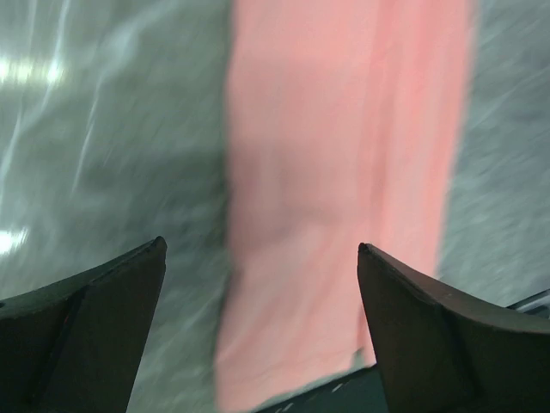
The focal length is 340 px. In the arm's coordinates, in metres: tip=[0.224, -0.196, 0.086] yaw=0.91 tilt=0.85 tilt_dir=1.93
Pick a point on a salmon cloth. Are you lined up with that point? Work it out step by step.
Salmon cloth: pixel (346, 89)
Where the gripper would land if it went straight down: (203, 216)
Gap right in the image ≈ 0.108 m
Gap up in the image ≈ 0.085 m
Image right, in the arm's axes = (cos(yaw), sin(yaw)) = (cos(0.91), sin(0.91)) = (0.614, 0.790)
Image up, in the arm's axes = (-sin(yaw), cos(yaw)) = (-0.790, 0.614)
Move = gap right × image right + gap up × image up = 0.108 × (0.614, 0.790) + 0.085 × (-0.790, 0.614) = (-0.001, 0.138) m
New position = tip + move = (0.224, -0.196) + (-0.001, 0.138) = (0.223, -0.058) m
Length of the move = √((-0.001)² + 0.138²) = 0.138 m
Lined up (within 0.02 m)? 0.138 ≥ 0.02, so no
